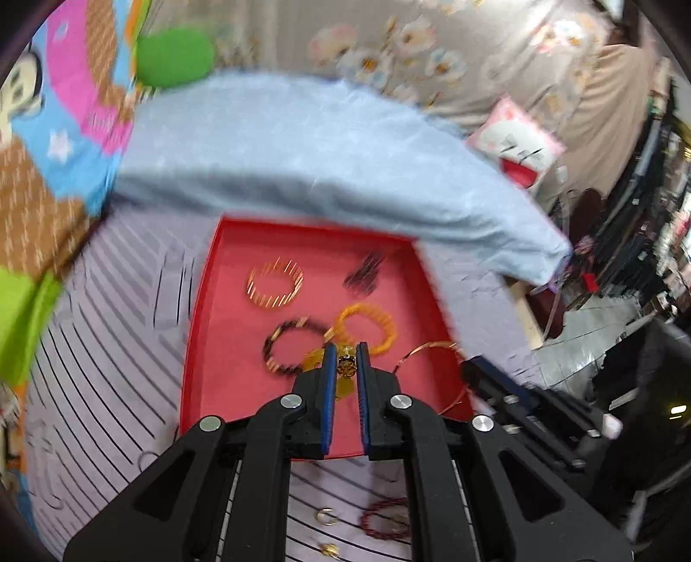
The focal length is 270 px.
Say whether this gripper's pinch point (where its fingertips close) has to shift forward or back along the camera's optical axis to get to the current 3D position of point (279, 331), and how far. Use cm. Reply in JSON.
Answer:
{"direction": "forward", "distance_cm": 12.0}

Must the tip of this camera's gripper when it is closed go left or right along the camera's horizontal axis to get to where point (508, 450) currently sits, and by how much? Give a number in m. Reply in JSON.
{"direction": "right", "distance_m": 0.042}

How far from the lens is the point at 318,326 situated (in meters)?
0.267

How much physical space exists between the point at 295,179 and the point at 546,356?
192.3cm

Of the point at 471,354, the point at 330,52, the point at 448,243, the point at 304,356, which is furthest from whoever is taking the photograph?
the point at 330,52

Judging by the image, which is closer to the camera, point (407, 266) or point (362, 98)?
point (407, 266)

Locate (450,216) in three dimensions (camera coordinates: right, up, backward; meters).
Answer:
(0.206, 0.126, -0.485)

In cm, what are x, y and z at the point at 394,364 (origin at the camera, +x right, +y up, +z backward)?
(5.0, -8.7, -26.6)

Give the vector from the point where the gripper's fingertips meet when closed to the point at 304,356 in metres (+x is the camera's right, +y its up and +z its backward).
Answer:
(-0.040, -0.037, -0.115)

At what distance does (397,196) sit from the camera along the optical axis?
17.41 inches

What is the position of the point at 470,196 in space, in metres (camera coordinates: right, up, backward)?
(0.293, 0.200, -0.555)

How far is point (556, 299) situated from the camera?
2.901 feet

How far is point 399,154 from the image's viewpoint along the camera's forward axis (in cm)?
57.5

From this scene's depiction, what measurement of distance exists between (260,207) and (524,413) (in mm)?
424

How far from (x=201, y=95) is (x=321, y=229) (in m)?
0.678

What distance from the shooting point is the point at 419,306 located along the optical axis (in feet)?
1.018

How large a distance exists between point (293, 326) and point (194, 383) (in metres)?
0.115

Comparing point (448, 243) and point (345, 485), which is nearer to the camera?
point (345, 485)

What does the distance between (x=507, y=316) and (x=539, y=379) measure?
118 millimetres

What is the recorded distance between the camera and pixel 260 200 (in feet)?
1.300

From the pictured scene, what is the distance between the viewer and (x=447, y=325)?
0.257m

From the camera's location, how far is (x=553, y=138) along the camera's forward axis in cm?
80.4

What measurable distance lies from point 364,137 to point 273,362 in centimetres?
55.9

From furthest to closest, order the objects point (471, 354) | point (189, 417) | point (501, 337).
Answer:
point (501, 337), point (471, 354), point (189, 417)

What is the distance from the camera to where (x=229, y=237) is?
0.950 ft

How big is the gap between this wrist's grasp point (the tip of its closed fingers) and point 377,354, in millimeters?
145

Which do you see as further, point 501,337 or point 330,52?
point 330,52
